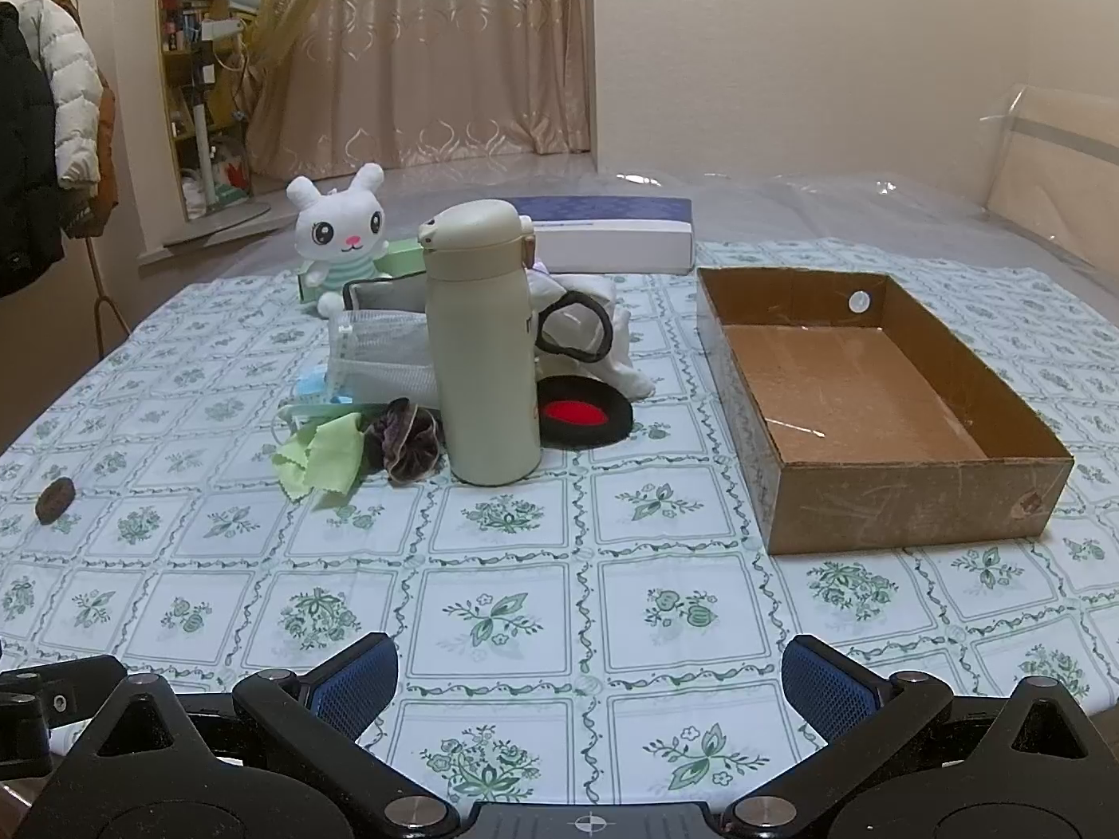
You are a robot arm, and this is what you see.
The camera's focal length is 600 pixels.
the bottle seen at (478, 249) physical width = 6.4 cm
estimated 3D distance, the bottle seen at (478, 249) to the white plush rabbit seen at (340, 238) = 43.3 cm
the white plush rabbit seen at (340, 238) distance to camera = 63.1 cm
